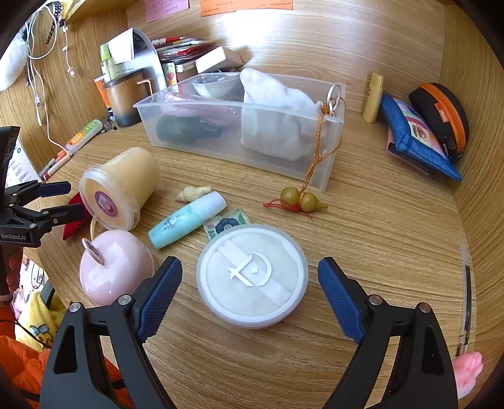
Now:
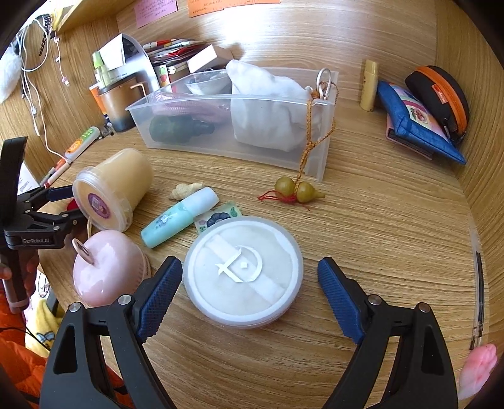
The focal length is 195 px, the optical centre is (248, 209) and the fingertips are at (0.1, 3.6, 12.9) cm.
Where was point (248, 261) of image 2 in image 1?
[258, 266]
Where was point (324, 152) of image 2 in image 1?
[329, 164]
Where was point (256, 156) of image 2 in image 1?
[262, 163]
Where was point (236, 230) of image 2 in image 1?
[246, 237]
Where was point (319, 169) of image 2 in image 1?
[322, 180]
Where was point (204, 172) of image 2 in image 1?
[211, 175]
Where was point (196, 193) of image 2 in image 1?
[204, 197]
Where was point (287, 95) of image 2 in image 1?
[298, 108]
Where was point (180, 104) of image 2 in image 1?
[189, 106]
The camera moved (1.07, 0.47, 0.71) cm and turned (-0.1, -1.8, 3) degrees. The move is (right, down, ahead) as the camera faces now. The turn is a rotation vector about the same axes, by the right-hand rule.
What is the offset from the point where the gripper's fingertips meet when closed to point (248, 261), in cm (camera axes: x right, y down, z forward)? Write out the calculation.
In image 1: (258, 266)
Lens distortion: small
Without the rotation = (258, 266) rotated by (0.1, 1.8, -3) degrees = (267, 265)
Shift in x = 267 - 248 = 19 px
Pixels from centre = 267 - 248 = 19 px
Depth = (focal length * move right - pixels from centre * move ahead) / shift = (195 * 1.07 - 19 * 0.71) / 19 = (208.65 - 13.49) / 19 = 195.16 / 19 = 10.3 cm
Right of the camera = (x - centre x) * depth / focal length = (248 - 248) * 10.3 / 195 = 0.0 cm
Down from the camera = (y - centre y) * depth / focal length = (261 - 209) * 10.3 / 195 = 2.7 cm
Offset = (right, down, depth) - fingertips = (0.0, 2.7, 10.3) - (0.1, 3.6, 12.9) = (-0.1, -0.9, -2.6) cm
Between the fingers? maybe
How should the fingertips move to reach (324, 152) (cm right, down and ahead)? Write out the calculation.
In image 1: (329, 164)
Lens distortion: small
Without the rotation = (329, 164) rotated by (0.1, 1.8, -3) degrees = (334, 159)
Shift in x = 334 - 324 = 10 px
Pixels from centre = 334 - 248 = 86 px
Depth = (focal length * move right - pixels from centre * move ahead) / shift = (195 * 1.07 - 86 * 0.71) / 10 = (208.65 - 61.06) / 10 = 147.59 / 10 = 14.8 cm
Right of the camera ≈ 6.3 cm
Down from the camera ≈ -4.7 cm
Offset = (right, down, depth) - fingertips = (6.3, -4.7, 14.8) - (0.1, 3.6, 12.9) = (6.2, -8.3, 1.9) cm
Between the fingers? no
